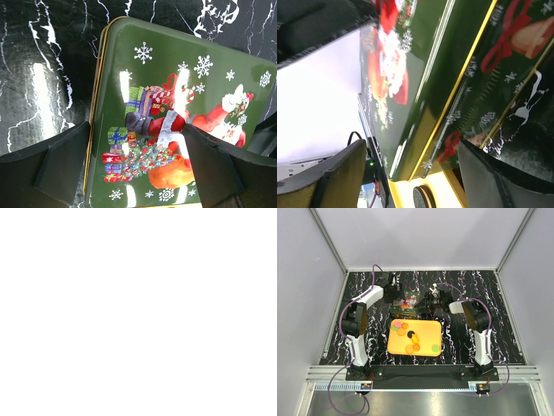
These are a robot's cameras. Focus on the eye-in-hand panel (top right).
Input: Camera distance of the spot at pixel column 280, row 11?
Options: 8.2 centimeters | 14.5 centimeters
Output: 14.5 centimeters
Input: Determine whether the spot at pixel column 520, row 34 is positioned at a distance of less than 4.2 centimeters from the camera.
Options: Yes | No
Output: No
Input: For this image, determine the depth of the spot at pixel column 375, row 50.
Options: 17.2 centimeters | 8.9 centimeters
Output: 17.2 centimeters
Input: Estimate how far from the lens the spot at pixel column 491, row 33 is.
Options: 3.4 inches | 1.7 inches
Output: 3.4 inches
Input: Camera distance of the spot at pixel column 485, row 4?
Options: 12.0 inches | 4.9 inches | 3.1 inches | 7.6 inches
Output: 3.1 inches
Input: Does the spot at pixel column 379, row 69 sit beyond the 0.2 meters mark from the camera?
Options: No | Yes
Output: No
